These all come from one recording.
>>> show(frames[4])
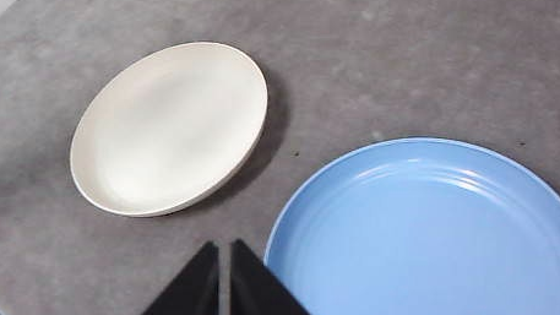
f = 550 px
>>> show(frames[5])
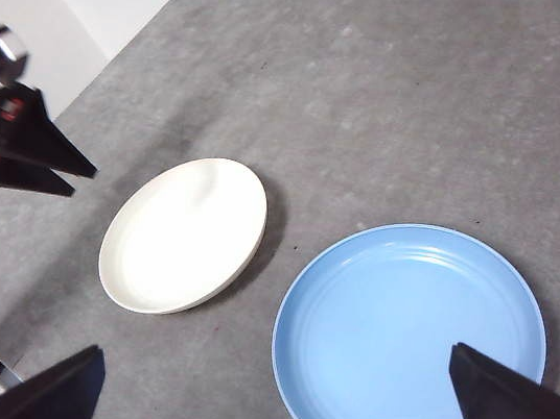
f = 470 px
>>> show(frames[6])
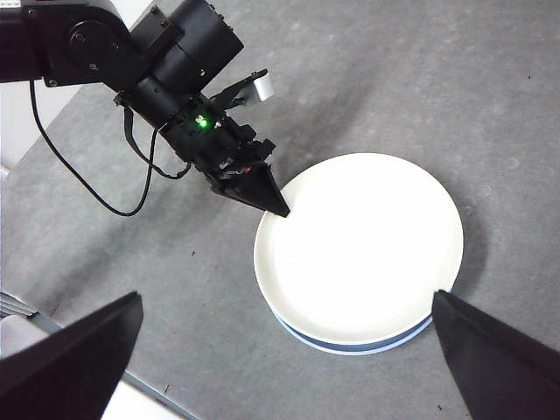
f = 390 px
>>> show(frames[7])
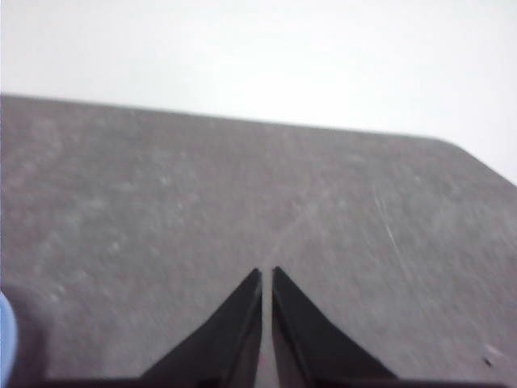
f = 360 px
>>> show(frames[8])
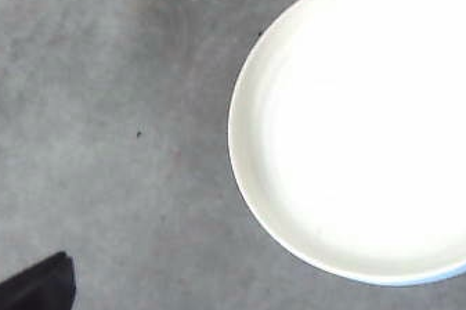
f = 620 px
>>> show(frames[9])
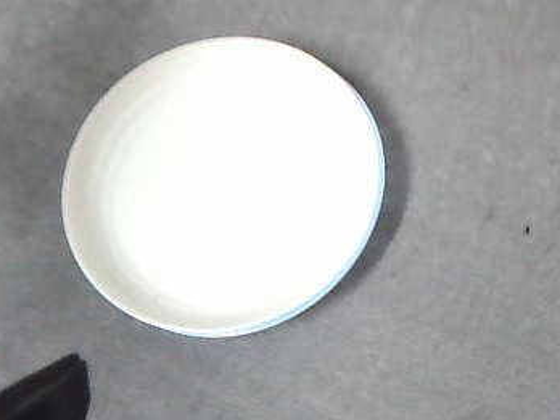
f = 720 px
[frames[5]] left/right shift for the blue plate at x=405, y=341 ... right by 9.9 centimeters
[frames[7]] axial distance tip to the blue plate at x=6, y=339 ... 6.6 centimeters
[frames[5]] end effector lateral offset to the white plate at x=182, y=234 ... left by 10.6 centimeters
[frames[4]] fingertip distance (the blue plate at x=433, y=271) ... 28.5 centimeters
